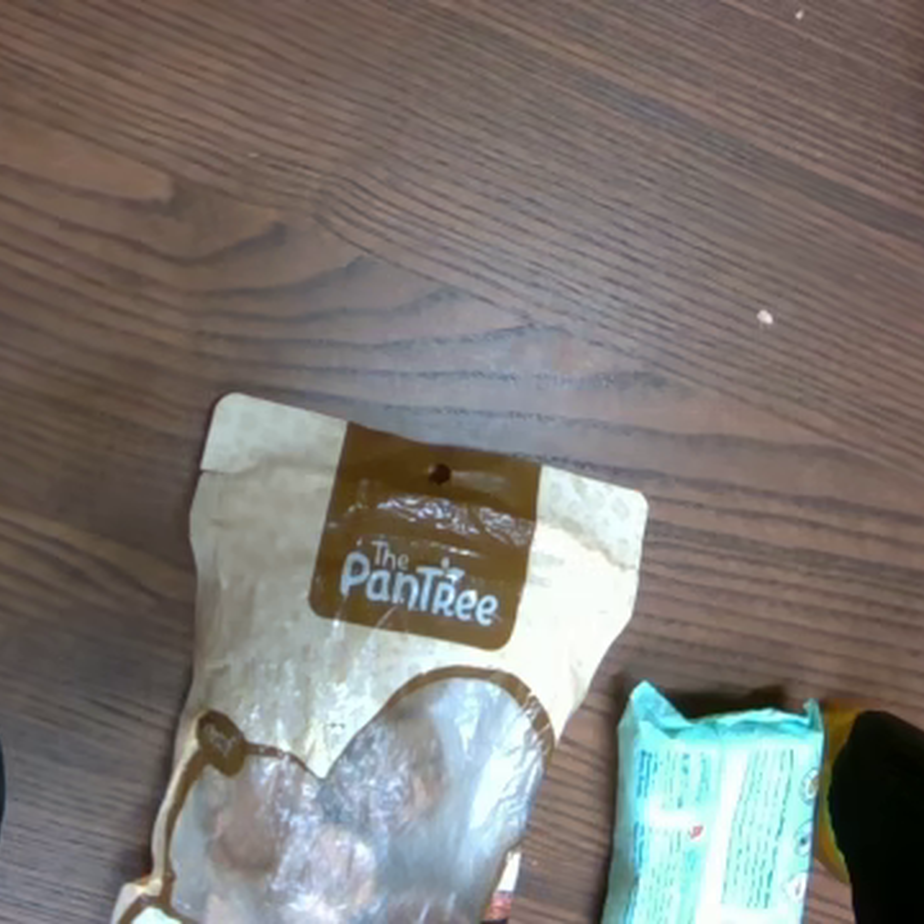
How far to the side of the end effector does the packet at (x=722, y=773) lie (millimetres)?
right 116
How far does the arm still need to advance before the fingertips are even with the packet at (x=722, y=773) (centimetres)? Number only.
14.2
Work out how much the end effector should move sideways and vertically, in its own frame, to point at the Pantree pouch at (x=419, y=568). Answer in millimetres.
right 10 and down 77
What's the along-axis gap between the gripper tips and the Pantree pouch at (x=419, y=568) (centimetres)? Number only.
15.7
